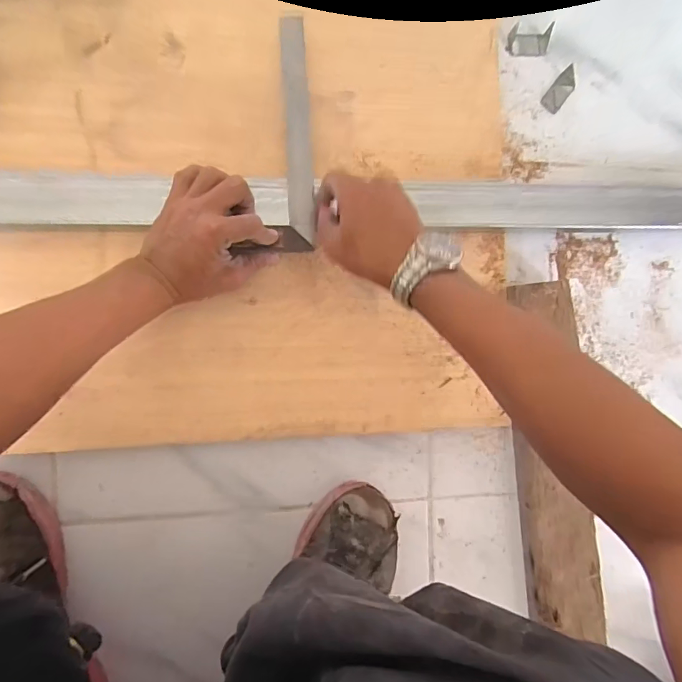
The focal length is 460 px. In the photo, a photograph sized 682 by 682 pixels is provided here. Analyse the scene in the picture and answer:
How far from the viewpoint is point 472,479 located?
54.5cm

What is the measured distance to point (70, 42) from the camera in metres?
0.474

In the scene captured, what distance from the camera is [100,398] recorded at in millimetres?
462

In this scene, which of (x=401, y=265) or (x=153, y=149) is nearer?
(x=401, y=265)

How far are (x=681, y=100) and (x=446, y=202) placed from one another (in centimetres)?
36.4

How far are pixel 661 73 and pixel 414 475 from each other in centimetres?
58.8

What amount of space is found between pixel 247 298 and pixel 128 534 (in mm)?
279

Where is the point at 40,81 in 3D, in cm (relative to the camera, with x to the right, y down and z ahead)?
(-30.4, -26.2, 46.7)

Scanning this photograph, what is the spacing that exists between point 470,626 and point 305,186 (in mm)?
403

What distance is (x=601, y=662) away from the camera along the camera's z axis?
0.180m

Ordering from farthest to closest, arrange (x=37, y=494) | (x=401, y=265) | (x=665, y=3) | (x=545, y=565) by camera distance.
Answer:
(x=665, y=3) → (x=545, y=565) → (x=37, y=494) → (x=401, y=265)

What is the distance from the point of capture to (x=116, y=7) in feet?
1.580

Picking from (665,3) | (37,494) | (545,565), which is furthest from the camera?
(665,3)

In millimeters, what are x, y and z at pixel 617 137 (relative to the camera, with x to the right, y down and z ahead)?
(345, -254, 577)

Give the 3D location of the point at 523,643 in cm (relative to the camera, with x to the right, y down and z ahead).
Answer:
(8.1, 13.4, 20.5)

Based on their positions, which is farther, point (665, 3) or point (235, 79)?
point (665, 3)

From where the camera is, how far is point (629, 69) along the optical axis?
581 mm

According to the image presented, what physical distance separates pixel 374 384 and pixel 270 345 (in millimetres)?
123

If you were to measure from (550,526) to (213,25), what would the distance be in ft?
2.159

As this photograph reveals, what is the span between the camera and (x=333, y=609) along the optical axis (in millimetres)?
278

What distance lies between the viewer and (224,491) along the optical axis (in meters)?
0.499

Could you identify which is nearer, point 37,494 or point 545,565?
point 37,494

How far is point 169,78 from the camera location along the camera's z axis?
0.491 m
